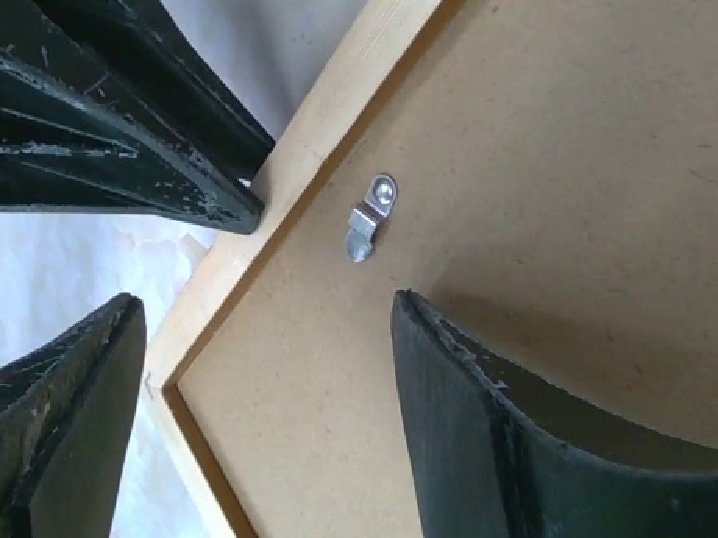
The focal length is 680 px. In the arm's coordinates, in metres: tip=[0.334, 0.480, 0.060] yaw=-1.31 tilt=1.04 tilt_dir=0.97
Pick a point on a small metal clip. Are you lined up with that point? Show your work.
Small metal clip: at (370, 211)
Going straight down, the gripper lands at: (352, 283)
Gap right in the image ≈ 0.006 m
Gap up in the image ≈ 0.019 m
Image right, in the arm's axes = (cos(yaw), sin(yaw)) = (cos(-1.31), sin(-1.31)) = (0.258, -0.966)
Image up, in the arm's axes = (-sin(yaw), cos(yaw)) = (0.966, 0.258)
Move = gap right * image right + gap up * image up = 0.006 * (0.258, -0.966) + 0.019 * (0.966, 0.258) = (0.020, -0.001) m
New position = tip + move = (0.334, 0.480) + (0.020, -0.001) = (0.354, 0.479) m
Length of the move = sqrt(0.020^2 + (-0.001)^2) = 0.02002 m
Lined up (within 0.02 m)? 0.02002 >= 0.02, so no
